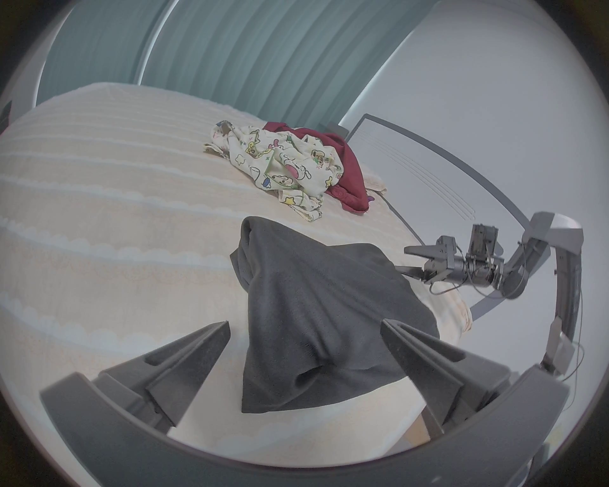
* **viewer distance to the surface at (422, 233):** 697 mm
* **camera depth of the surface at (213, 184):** 224 mm
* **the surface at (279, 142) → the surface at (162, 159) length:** 242 mm
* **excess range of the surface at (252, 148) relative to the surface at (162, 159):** 116 mm
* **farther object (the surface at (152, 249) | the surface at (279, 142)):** The surface at (279, 142)
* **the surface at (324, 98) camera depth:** 1192 mm
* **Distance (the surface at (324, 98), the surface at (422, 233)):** 1424 mm
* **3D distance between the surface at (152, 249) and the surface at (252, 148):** 287 mm
